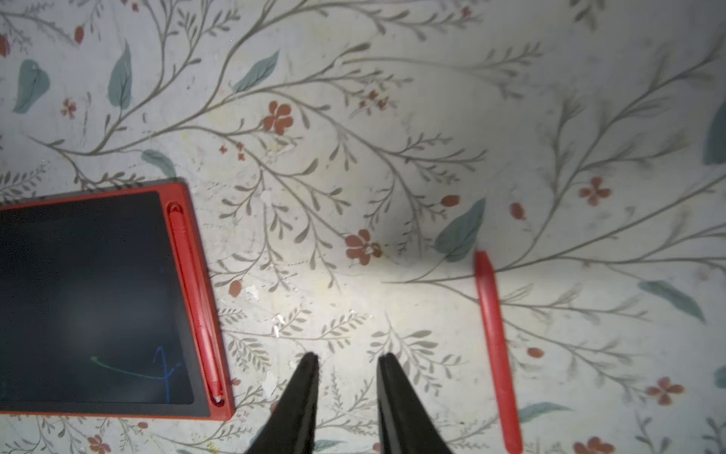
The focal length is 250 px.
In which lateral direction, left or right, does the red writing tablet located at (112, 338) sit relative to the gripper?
left
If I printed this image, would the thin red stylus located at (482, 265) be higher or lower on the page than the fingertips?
higher
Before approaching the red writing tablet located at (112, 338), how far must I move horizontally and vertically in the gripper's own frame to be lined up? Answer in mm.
156 mm left, 48 mm down
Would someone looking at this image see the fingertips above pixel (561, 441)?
yep
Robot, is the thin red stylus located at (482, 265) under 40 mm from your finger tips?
nope
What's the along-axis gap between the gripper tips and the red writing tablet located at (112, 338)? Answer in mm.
about 52 mm
